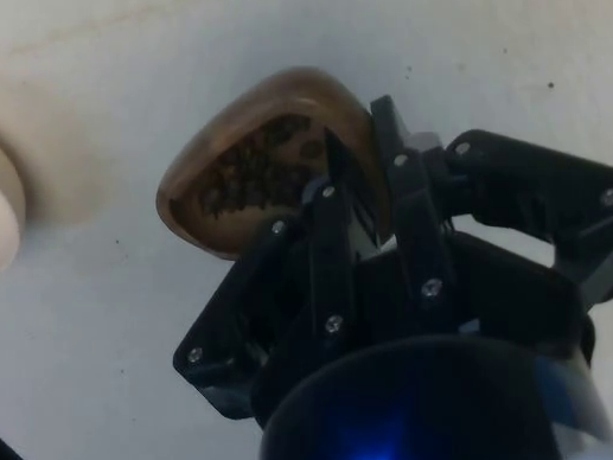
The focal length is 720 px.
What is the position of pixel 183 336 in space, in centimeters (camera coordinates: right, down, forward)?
(-9.7, 8.4, 56.4)

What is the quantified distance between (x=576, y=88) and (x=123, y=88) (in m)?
0.253

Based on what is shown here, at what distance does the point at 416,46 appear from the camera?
1.259 feet

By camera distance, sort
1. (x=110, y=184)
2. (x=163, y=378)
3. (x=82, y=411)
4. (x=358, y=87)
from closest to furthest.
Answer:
1. (x=358, y=87)
2. (x=110, y=184)
3. (x=163, y=378)
4. (x=82, y=411)

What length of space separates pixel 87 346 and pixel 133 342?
0.043 m

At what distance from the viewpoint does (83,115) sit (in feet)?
1.451

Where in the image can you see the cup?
[257, 155]

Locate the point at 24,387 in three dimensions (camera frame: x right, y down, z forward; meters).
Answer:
(-0.252, 0.141, 0.640)

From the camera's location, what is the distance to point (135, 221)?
0.492 meters

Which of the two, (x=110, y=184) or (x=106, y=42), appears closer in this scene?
(x=106, y=42)

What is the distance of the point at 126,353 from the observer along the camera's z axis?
0.589 metres

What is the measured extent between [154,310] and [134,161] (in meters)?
0.138

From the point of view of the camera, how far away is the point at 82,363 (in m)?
0.605

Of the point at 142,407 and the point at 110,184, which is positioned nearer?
the point at 110,184

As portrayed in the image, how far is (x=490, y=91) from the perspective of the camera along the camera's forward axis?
39.5 centimetres

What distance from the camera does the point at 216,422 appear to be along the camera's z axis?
63.3cm

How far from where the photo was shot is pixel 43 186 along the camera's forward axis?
1.589 feet

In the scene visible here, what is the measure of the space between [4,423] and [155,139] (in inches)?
15.46
